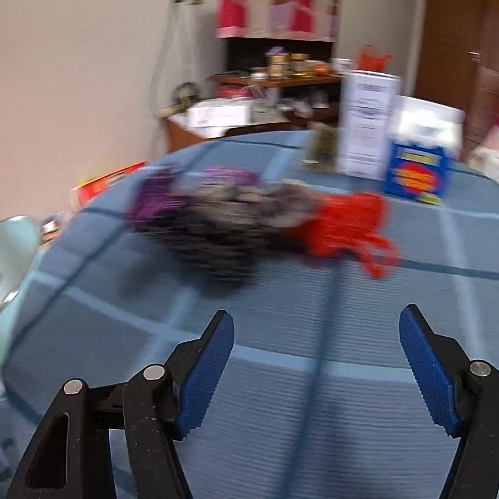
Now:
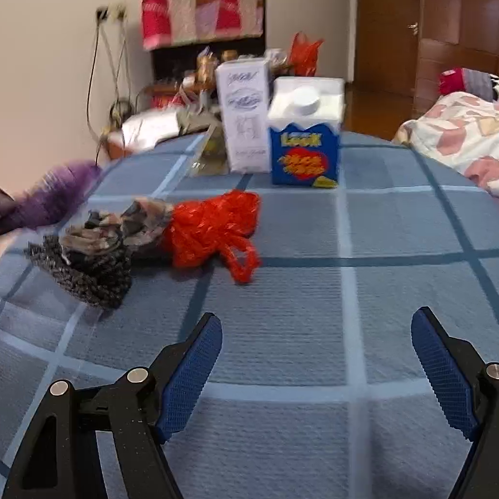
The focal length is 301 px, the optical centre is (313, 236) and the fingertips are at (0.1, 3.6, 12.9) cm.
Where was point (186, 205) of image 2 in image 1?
[331, 197]
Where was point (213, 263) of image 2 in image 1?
[345, 256]
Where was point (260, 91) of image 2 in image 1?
[386, 104]
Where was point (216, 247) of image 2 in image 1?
[353, 242]
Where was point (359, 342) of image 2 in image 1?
[478, 339]
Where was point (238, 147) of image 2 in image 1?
[353, 152]
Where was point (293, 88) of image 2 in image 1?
[415, 108]
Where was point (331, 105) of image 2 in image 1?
[449, 131]
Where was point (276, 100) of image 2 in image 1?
[396, 116]
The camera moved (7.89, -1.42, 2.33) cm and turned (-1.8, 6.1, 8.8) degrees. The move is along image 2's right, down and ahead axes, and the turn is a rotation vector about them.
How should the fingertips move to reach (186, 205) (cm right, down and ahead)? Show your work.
In image 1: (331, 197)
Lens distortion: too large to triangulate
Estimated depth: about 21.2 cm
Right of the camera: about -9.6 cm
Down from the camera: about -2.3 cm
From the fingertips = (right, down, depth) - fingertips = (-9.6, -2.3, 21.2) - (0.1, 3.6, 12.9) = (-9.7, -5.9, 8.3) cm
Would the fingertips close on that exact spot? no
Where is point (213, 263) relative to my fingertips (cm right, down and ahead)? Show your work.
In image 1: (345, 256)
Lens distortion: small
With the camera's turn undone = (345, 256) rotated by (1.8, -6.1, -8.8) degrees = (315, 244)
Parallax in x = 315 - 213 = 102 px
Pixels from centre = 315 - 313 = 2 px
Depth = (focal length * move right - pixels from centre * move ahead) / parallax = (301 * 7.89 - 2 * 2.33) / 102 = (2374.89 - 4.66) / 102 = 2370.23 / 102 = 23.2 cm
Right of the camera: about -8.0 cm
Down from the camera: about 2.2 cm
From the fingertips = (right, down, depth) - fingertips = (-8.0, 2.2, 23.2) - (0.1, 3.6, 12.9) = (-8.1, -1.4, 10.3) cm
Would the fingertips close on that exact spot? no
